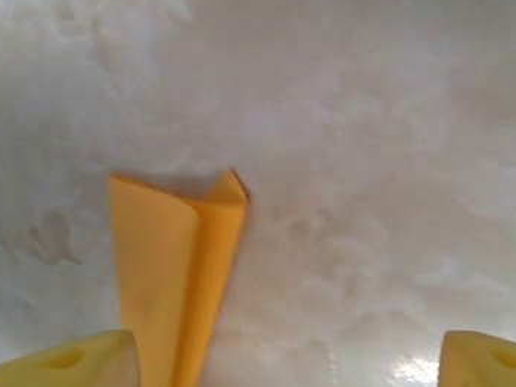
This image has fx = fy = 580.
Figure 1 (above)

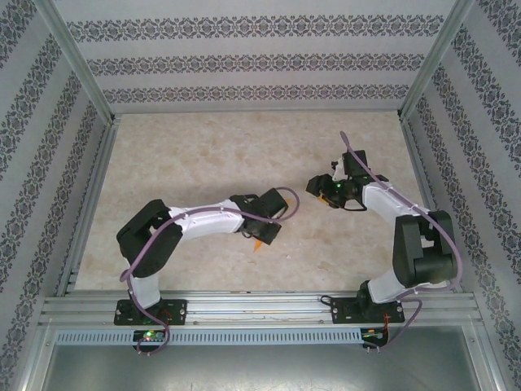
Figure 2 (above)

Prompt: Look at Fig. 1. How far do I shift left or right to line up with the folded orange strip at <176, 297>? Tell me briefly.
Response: 4.2 centimeters to the left.

